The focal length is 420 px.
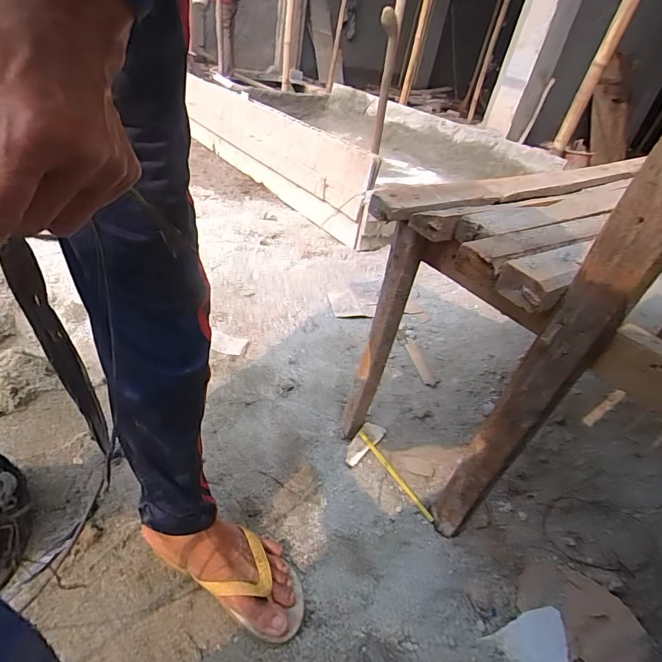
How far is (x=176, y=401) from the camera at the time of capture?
0.47m

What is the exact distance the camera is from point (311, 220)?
64.43 inches

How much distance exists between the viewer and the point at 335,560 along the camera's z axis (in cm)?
63.3

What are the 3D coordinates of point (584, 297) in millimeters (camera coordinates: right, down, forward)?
(270, -36, 447)

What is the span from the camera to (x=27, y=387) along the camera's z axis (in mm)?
707

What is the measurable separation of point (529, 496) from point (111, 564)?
691mm

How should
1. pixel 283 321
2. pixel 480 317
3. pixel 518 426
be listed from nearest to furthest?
pixel 518 426 < pixel 283 321 < pixel 480 317

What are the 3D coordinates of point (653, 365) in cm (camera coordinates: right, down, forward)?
(31.6, 3.4, 41.2)

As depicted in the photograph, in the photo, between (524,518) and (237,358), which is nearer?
(524,518)

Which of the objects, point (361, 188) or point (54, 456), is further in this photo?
point (361, 188)

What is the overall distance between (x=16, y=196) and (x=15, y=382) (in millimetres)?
646

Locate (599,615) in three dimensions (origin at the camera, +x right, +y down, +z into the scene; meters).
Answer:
(0.381, 0.405, 0.596)

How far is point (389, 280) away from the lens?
2.115 ft

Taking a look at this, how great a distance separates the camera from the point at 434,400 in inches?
34.93

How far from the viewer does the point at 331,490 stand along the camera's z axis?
714 millimetres

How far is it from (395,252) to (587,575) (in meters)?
0.58

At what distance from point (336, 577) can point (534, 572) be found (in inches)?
12.12

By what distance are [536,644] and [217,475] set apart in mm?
529

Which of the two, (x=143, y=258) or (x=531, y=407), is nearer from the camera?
(x=143, y=258)

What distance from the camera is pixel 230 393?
86.7 centimetres

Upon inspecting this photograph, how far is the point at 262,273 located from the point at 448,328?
0.55 m

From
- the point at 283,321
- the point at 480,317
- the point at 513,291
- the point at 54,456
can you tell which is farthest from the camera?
the point at 480,317

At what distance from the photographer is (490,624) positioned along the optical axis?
58.8cm
